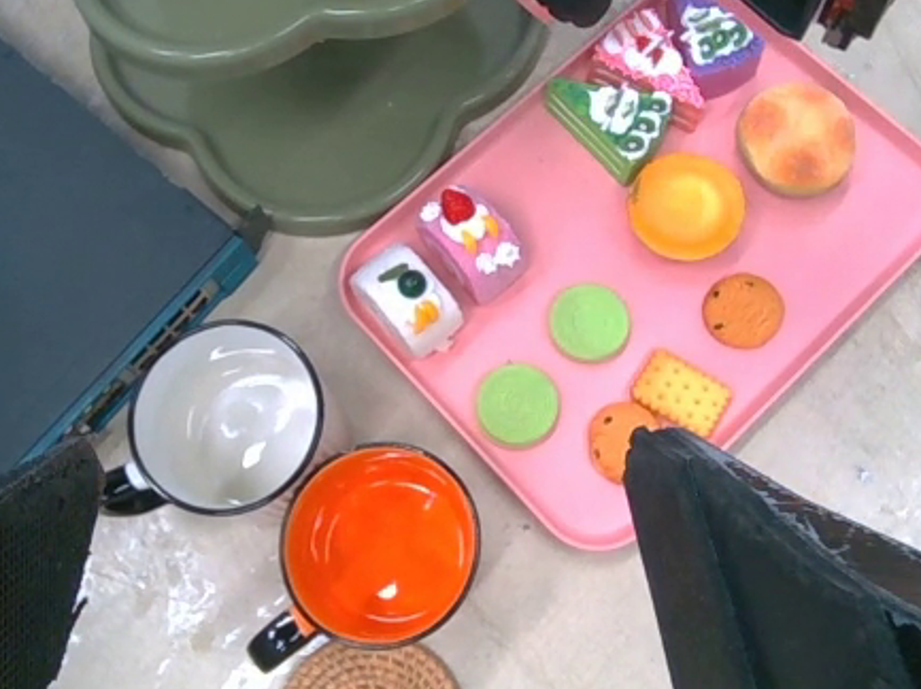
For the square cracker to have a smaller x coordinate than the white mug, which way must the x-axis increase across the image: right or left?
Left
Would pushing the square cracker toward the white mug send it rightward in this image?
No
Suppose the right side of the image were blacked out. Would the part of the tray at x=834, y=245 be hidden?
Yes
